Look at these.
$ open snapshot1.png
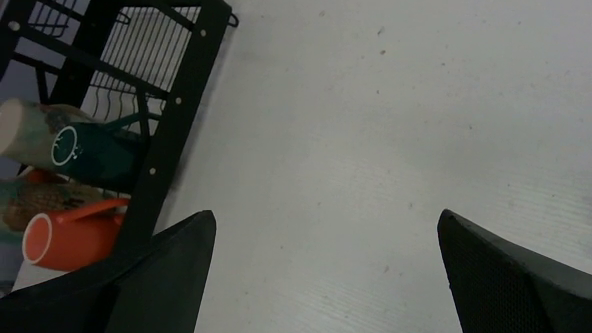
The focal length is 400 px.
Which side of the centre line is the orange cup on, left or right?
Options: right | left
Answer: left
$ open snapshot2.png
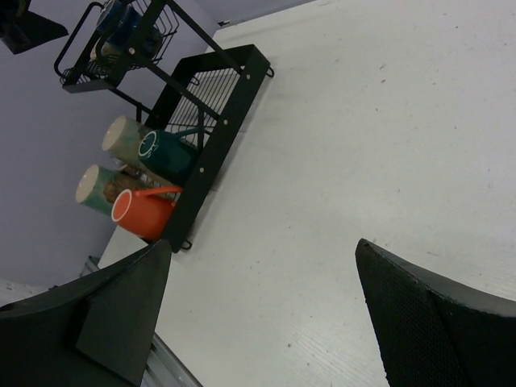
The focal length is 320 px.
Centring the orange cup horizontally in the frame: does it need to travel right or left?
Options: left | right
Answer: right
